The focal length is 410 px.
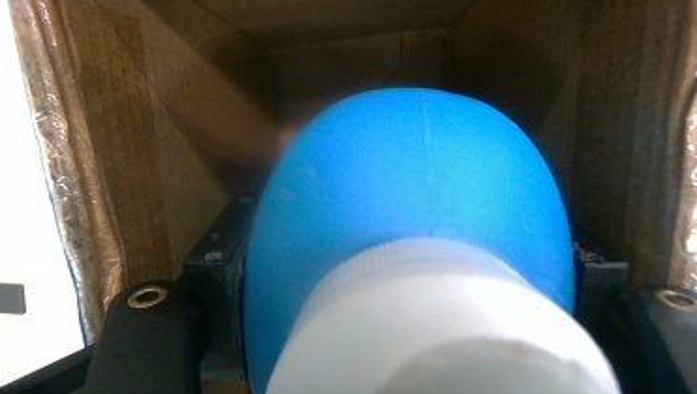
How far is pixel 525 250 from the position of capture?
7.3 centimetres

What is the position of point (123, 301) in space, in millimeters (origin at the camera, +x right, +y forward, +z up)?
(-38, 69, -18)

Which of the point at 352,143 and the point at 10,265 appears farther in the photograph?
the point at 10,265

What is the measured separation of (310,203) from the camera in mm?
71

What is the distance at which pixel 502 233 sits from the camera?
0.235ft

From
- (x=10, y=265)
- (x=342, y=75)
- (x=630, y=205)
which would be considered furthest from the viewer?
(x=10, y=265)

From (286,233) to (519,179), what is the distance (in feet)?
0.142

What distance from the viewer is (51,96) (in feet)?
0.259

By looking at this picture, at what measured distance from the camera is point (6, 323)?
25.6 cm

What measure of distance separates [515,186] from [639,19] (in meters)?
0.056

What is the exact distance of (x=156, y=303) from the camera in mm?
69

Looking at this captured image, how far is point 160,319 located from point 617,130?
3.62 inches

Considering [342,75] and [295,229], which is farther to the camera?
[342,75]

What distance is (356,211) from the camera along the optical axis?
0.225 feet

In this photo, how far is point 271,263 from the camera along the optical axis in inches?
2.89

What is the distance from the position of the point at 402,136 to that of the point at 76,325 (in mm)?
276

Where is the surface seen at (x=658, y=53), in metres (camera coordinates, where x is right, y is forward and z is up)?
(0.068, 0.089, 0.031)

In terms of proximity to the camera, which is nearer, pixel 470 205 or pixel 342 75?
pixel 470 205

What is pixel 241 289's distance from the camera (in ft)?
0.258

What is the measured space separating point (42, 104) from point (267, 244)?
5.2 cm

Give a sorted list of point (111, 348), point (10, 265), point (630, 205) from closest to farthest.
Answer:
point (111, 348) → point (630, 205) → point (10, 265)

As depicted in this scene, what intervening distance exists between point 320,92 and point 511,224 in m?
0.173

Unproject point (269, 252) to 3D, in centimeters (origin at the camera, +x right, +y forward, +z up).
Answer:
(-1.4, 7.4, -1.0)
